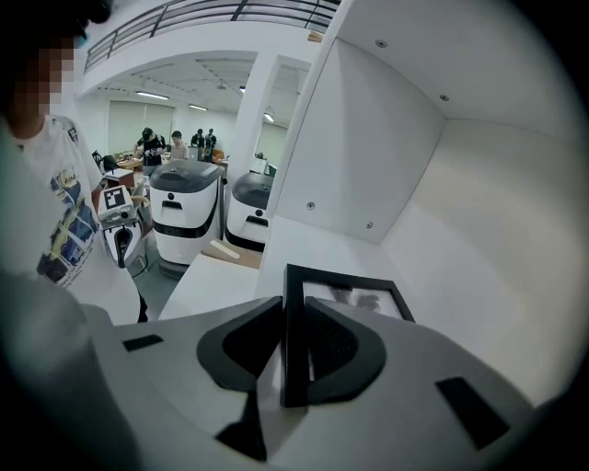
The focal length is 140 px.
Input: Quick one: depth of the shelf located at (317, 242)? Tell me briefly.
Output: From the viewpoint of this photo, the shelf located at (317, 242) is 0.218 metres away.
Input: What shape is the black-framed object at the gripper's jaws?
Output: Rectangular
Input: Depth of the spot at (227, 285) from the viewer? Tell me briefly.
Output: From where the picture was taken, the spot at (227, 285) is about 0.608 metres away.
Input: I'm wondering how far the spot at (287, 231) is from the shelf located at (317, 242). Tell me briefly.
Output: The shelf located at (317, 242) and the spot at (287, 231) sit about 0.051 metres from each other.
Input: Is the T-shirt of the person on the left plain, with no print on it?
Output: No, it has a printed design.
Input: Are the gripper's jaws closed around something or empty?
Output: The jaws are closed around the edge of a black frame.
